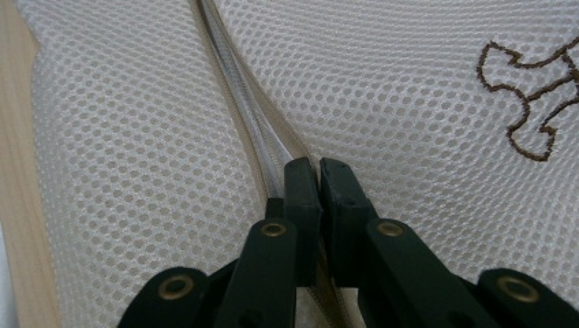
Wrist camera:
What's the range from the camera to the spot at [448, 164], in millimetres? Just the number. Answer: 107
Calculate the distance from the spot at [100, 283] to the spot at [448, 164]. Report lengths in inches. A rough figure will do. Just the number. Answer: 5
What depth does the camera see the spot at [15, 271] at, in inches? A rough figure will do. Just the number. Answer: 4
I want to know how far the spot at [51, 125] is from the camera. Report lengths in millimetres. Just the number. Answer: 96
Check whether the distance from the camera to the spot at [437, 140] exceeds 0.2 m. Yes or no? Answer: No
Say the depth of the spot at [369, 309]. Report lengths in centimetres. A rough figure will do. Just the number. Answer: 7
